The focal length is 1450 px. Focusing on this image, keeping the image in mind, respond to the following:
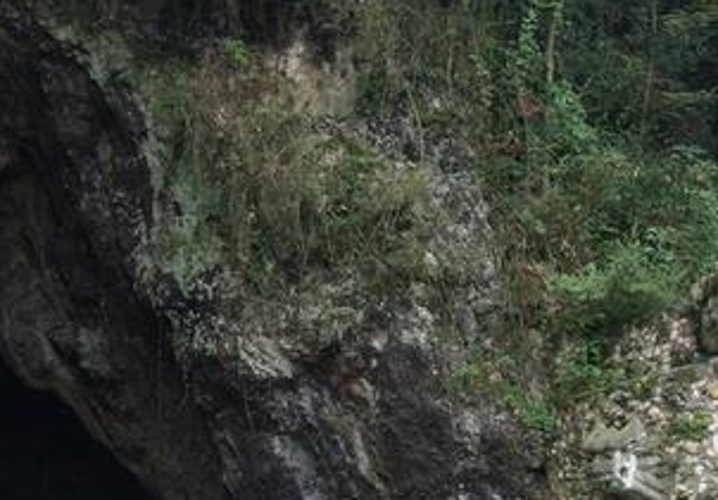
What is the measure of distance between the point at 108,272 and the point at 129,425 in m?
1.51

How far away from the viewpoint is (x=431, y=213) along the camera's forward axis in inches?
509

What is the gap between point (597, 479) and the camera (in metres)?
11.3

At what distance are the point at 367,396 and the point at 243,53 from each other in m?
3.37

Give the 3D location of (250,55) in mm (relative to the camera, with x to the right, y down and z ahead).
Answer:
(-980, -1762, 13308)

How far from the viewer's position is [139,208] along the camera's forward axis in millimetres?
12673

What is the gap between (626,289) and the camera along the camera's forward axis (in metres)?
12.6

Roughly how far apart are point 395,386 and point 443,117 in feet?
9.63

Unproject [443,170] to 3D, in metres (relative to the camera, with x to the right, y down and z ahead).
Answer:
(0.79, -0.74, 13.43)

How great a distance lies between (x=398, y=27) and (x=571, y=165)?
2.15 meters

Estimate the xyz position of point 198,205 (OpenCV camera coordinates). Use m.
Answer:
(-1.38, -0.38, 12.61)

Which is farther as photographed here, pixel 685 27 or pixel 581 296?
pixel 685 27

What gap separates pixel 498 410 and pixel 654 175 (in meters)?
3.33

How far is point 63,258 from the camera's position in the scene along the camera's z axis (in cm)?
1343

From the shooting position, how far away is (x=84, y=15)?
1286 cm

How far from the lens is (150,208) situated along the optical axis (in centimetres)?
1262

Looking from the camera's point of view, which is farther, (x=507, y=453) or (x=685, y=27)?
(x=685, y=27)

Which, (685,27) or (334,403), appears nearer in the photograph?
(334,403)

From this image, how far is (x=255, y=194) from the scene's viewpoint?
12602 mm

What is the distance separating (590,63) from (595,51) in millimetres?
244

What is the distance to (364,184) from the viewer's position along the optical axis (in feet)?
42.0
